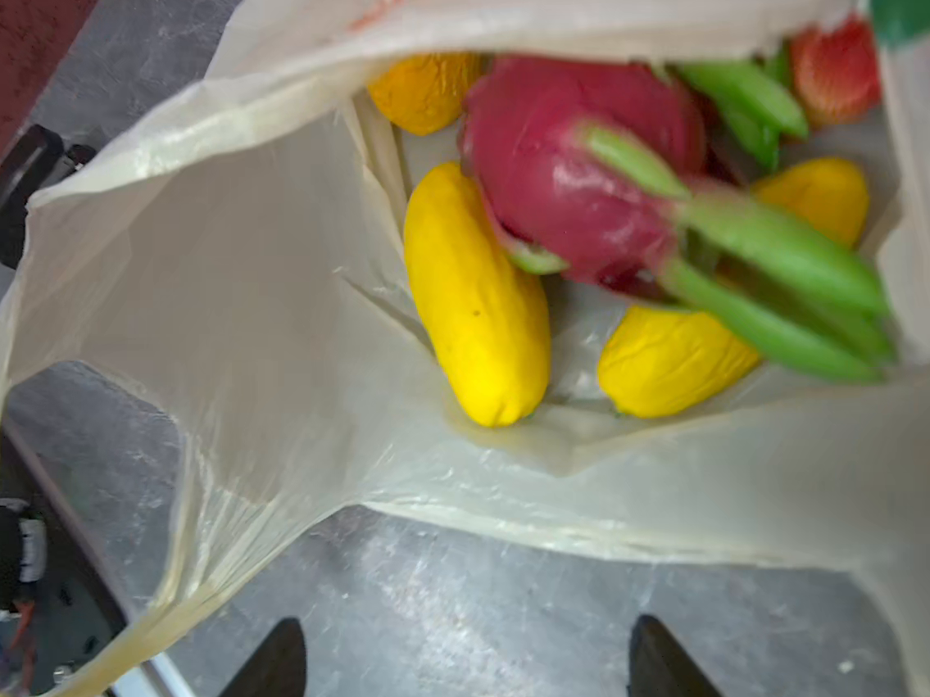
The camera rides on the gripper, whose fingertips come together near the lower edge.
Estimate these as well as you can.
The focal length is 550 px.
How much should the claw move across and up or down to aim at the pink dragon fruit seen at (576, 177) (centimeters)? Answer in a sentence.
Jog 3.9 cm right and 5.1 cm up.

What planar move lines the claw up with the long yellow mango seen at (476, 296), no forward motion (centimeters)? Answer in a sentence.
You'd go 0.6 cm right and 0.1 cm up.

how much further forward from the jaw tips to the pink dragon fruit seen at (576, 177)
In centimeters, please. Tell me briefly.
Approx. 12.9 cm.

